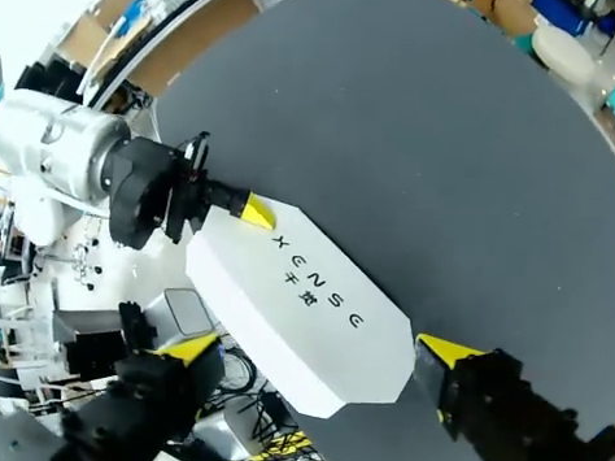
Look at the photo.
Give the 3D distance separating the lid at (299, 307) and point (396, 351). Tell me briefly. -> The vector from the lid at (299, 307) to point (396, 351) has a length of 11.6 cm.
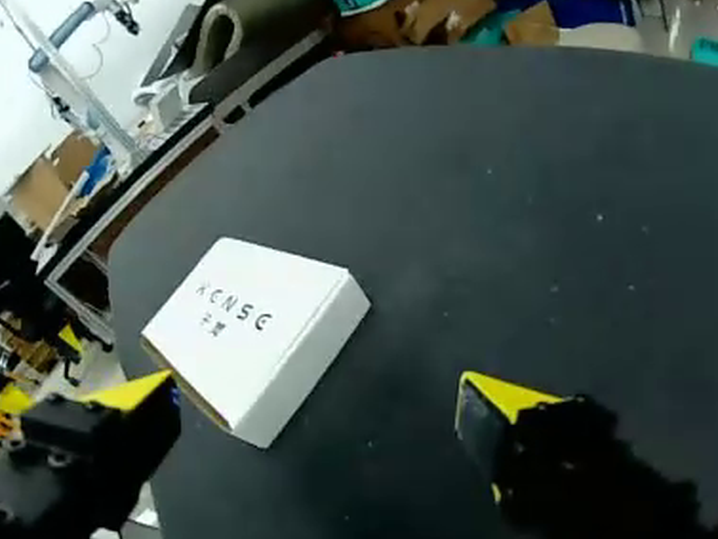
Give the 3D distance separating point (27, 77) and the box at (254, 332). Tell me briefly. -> The vector from point (27, 77) to the box at (254, 332) has a length of 320.1 cm.
